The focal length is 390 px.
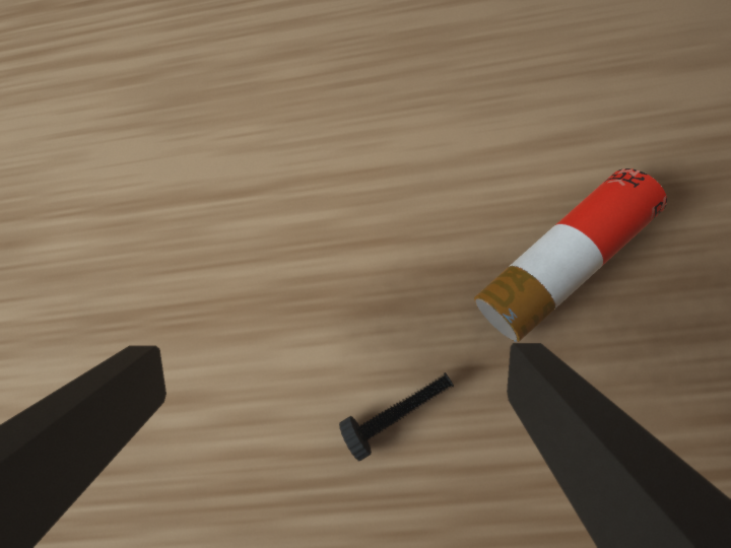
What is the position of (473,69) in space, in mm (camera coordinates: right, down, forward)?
(48, -90, 174)

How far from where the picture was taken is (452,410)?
0.142 m

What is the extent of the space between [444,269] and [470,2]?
0.420 ft

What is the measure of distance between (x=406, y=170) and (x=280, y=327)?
0.272 ft

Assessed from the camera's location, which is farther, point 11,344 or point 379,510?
point 11,344

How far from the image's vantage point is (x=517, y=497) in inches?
5.25

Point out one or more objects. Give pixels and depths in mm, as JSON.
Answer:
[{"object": "bolt", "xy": [362, 432], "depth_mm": 135}, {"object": "battery", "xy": [571, 252], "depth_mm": 130}]

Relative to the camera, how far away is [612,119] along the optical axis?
0.528 feet

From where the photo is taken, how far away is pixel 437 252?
0.513ft

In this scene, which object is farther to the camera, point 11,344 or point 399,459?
point 11,344

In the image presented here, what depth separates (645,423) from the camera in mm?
134

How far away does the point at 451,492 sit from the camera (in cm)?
13.6

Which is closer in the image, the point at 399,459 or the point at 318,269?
the point at 399,459

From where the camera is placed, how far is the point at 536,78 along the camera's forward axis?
0.169 meters

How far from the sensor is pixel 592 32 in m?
0.171

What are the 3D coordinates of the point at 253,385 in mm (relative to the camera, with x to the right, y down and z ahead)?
(-43, 43, 153)

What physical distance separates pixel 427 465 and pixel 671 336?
97 millimetres

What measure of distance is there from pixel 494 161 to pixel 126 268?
0.163 metres
